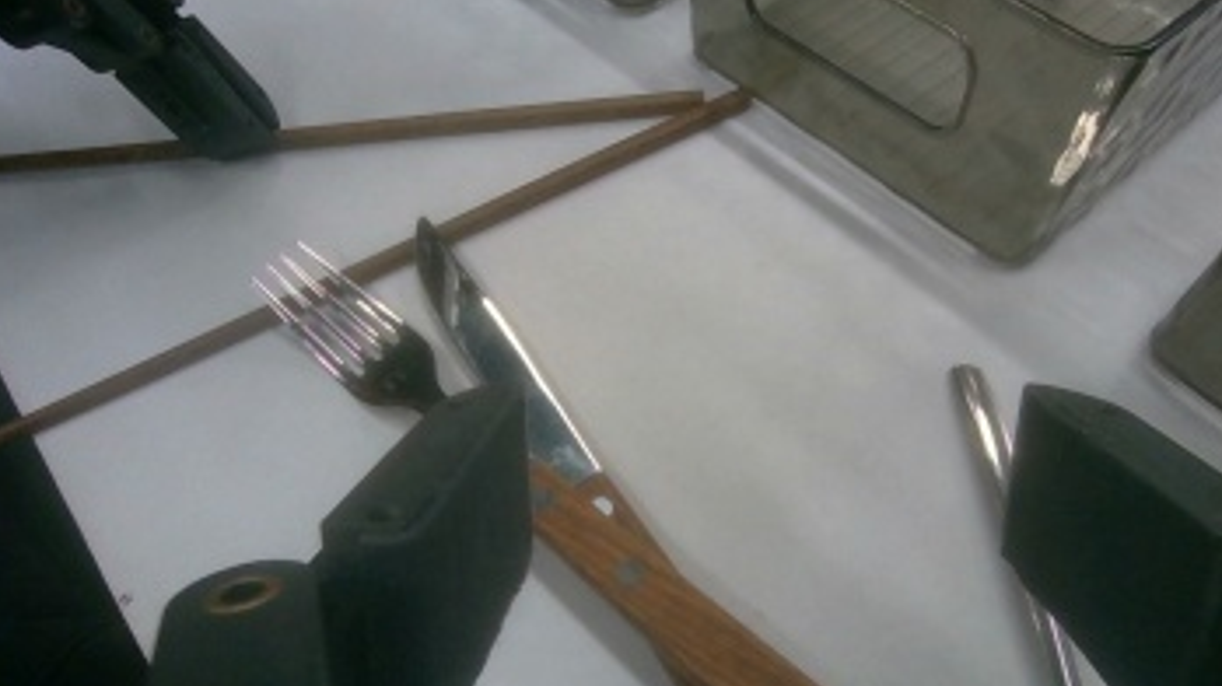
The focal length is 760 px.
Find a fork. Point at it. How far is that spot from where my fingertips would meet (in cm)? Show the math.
Where the fingertips would meet: at (759, 422), depth ≈ 11.2 cm
Fork: at (351, 334), depth ≈ 21.9 cm
Forward = object depth − fingertip depth = 21.9 − 11.2 = 10.7 cm
Right of the fingertips ≈ -10.9 cm
Down from the fingertips ≈ -1.9 cm
Distance = √(forward² + right² + down²) = √(10.7² + (-10.9)² + (-1.9)²) = 15.4 cm
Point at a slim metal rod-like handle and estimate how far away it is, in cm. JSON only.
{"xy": [985, 425], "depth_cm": 20.3}
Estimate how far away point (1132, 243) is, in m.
0.237
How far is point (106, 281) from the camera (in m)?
0.233
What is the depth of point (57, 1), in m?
0.198
